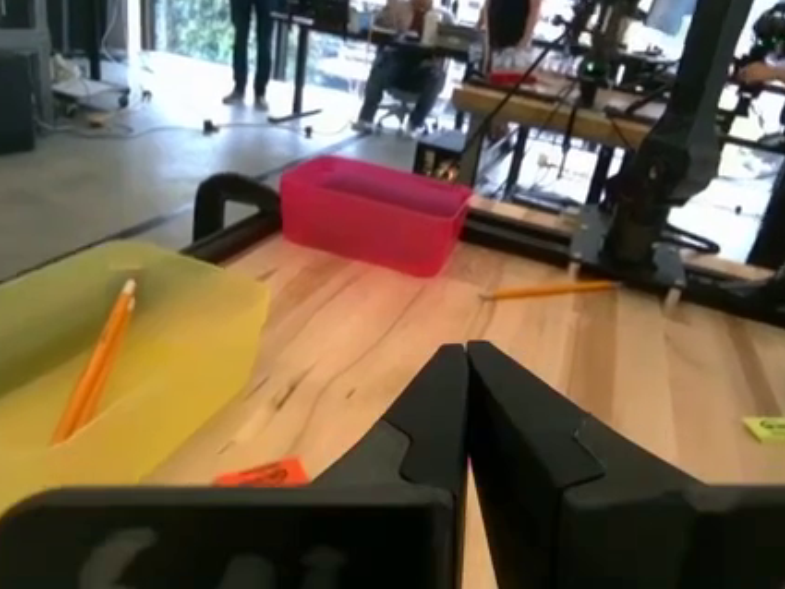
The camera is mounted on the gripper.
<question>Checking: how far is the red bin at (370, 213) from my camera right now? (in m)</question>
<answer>0.585 m.</answer>
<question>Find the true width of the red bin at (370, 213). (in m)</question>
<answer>0.181 m.</answer>
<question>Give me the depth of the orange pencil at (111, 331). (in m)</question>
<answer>0.374 m.</answer>
